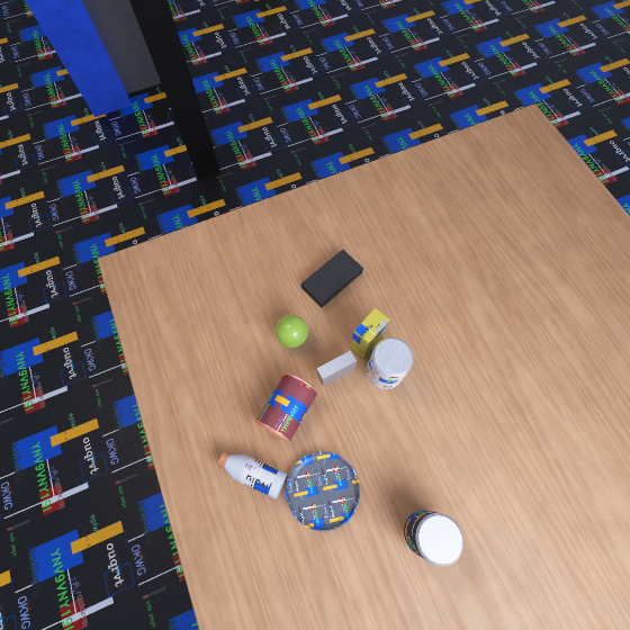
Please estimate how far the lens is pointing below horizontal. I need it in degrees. 68
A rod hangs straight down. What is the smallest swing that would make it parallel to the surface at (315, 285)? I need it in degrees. 90
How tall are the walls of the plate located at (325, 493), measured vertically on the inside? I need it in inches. 0.3
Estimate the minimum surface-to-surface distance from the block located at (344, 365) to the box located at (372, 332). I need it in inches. 0.7
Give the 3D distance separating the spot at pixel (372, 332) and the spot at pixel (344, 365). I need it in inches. 3.4
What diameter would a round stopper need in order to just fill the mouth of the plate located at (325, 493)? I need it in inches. 5.1
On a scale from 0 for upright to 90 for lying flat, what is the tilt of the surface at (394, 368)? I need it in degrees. 88
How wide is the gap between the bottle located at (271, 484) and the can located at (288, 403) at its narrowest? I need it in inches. 1.9
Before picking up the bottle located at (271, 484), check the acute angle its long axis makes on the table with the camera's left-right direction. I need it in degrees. 23
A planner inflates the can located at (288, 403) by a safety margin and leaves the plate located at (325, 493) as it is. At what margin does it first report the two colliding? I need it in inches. 1.6
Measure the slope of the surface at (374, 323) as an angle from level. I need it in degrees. 1
